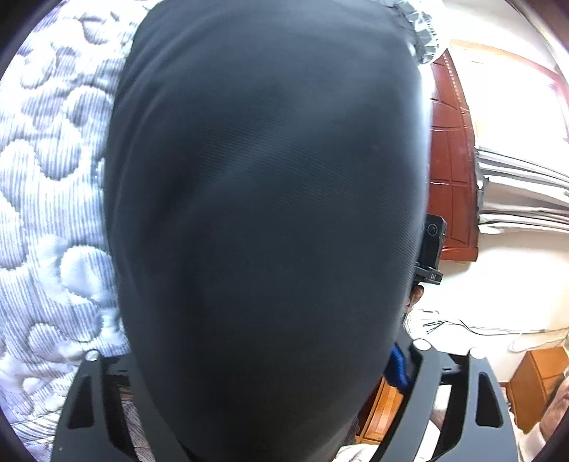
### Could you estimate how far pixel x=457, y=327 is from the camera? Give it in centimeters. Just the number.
112.5

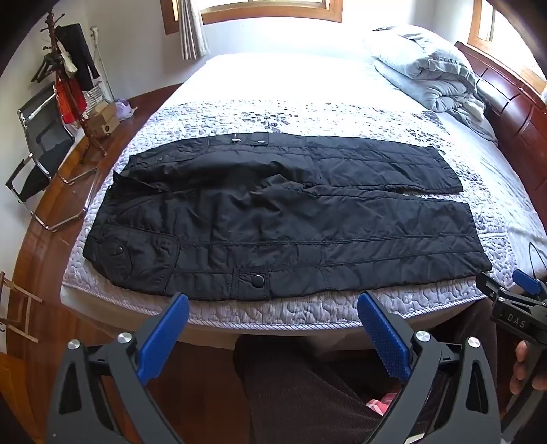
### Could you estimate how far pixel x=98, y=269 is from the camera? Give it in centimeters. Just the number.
27.0

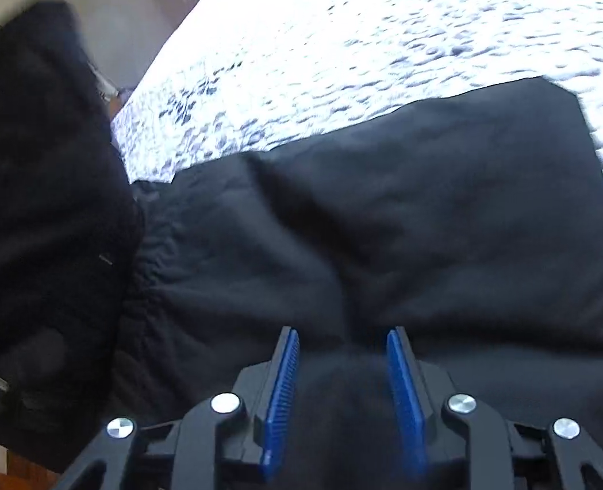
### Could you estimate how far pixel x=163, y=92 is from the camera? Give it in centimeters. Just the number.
78.4

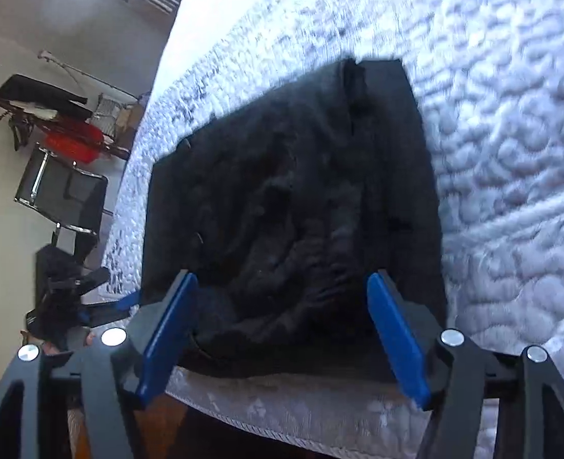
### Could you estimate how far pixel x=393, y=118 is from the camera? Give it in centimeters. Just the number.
18.0

